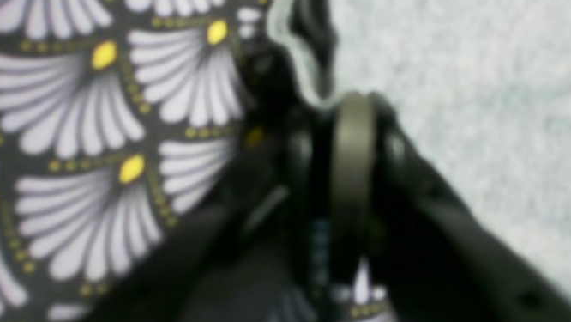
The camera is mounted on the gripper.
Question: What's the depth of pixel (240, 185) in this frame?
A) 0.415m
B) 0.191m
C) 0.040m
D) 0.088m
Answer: D

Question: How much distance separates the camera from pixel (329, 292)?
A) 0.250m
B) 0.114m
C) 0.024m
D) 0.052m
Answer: B

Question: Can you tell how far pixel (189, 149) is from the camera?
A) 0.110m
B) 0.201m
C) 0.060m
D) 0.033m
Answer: A

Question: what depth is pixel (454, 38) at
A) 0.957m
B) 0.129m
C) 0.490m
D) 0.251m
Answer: B

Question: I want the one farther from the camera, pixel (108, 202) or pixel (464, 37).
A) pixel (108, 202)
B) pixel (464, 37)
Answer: B

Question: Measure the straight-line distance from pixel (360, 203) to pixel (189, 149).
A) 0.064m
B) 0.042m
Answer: B

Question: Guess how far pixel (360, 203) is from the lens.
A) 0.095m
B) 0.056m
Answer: A

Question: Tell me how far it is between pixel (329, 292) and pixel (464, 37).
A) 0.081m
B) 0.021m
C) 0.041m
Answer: A

